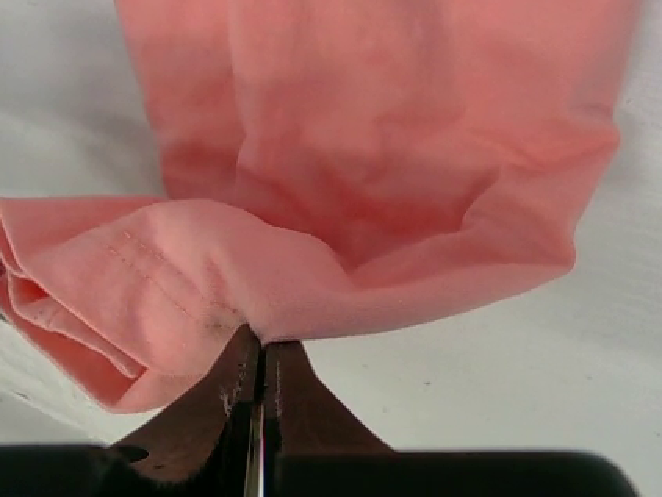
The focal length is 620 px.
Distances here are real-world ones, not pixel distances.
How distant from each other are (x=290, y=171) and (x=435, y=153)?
5.4cm

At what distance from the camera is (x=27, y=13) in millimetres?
252

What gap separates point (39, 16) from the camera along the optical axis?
251 mm

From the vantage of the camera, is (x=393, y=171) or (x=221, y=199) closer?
(x=393, y=171)

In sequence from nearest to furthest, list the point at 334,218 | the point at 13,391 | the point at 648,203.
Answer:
the point at 648,203 → the point at 334,218 → the point at 13,391

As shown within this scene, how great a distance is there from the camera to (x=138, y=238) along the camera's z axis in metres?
0.172

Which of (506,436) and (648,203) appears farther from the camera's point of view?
(506,436)

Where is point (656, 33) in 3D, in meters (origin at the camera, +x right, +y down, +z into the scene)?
(0.089, -0.059, 0.175)

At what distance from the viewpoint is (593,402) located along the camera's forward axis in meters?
0.251

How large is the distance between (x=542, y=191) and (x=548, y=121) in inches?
0.89

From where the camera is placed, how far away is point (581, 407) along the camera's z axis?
0.255 meters

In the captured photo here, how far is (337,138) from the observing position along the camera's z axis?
0.713 feet

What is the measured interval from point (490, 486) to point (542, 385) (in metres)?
0.241

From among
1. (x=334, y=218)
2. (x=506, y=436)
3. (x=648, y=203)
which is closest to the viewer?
(x=648, y=203)

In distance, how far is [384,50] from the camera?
0.644 feet

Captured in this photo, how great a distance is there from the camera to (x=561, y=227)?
0.206 meters

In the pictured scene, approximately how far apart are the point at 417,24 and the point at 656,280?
117mm

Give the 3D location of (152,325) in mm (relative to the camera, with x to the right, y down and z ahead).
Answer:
(-49, 21, 167)

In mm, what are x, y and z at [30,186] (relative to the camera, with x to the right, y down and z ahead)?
(-157, -32, 314)

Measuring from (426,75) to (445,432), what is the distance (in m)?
0.173

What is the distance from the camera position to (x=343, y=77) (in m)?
0.205

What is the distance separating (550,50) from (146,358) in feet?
0.469

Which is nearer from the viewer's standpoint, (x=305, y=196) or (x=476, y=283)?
(x=476, y=283)
